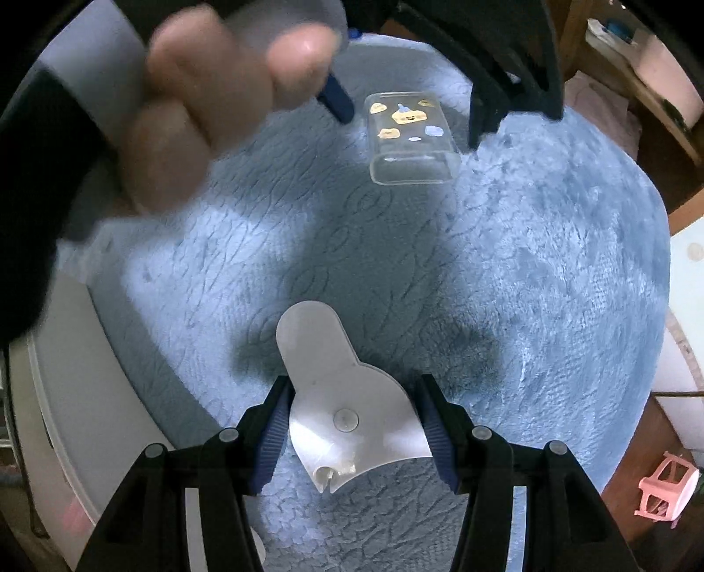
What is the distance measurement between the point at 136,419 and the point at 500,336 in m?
0.213

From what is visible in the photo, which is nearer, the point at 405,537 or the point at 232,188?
the point at 405,537

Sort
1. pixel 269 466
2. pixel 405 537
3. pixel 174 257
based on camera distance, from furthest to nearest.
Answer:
1. pixel 174 257
2. pixel 405 537
3. pixel 269 466

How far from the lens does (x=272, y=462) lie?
8.1cm

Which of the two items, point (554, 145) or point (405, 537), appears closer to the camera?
point (405, 537)

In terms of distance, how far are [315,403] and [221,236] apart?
0.118 m

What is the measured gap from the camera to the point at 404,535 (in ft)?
0.351

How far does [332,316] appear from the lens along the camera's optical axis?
0.424 ft

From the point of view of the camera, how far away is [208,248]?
153mm

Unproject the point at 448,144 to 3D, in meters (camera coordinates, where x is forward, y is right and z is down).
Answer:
(0.117, 0.048, -0.087)

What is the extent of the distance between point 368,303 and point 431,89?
18.7 centimetres

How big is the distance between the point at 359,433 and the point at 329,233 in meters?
0.103

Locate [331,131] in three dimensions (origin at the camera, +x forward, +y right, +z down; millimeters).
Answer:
(160, -17, -125)

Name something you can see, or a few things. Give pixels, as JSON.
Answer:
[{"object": "small pink plastic stool", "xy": [666, 489]}]

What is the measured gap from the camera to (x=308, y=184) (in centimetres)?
15.2

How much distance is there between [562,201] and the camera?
129mm

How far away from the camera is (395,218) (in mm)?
140

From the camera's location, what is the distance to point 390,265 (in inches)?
5.35
